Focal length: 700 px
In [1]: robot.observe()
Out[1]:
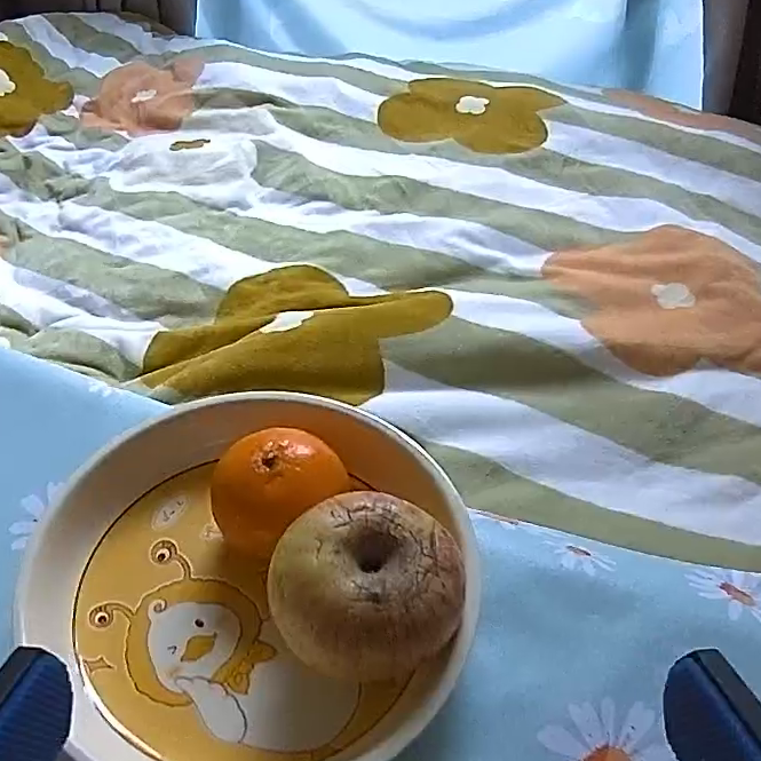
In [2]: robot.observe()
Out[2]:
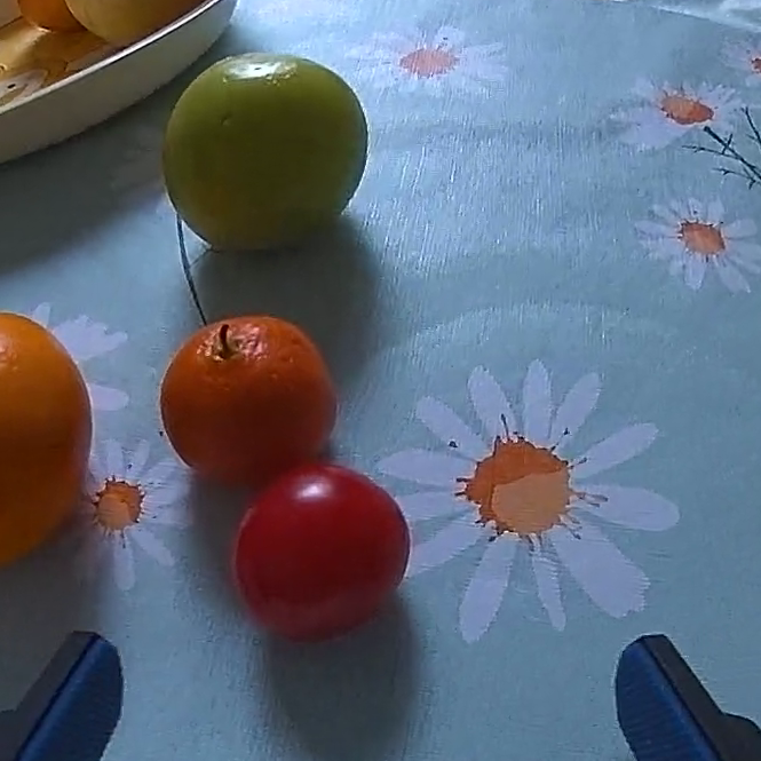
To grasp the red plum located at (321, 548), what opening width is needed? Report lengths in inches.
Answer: 1.2
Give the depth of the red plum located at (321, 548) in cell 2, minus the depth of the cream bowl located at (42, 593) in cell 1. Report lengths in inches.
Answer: -6.6
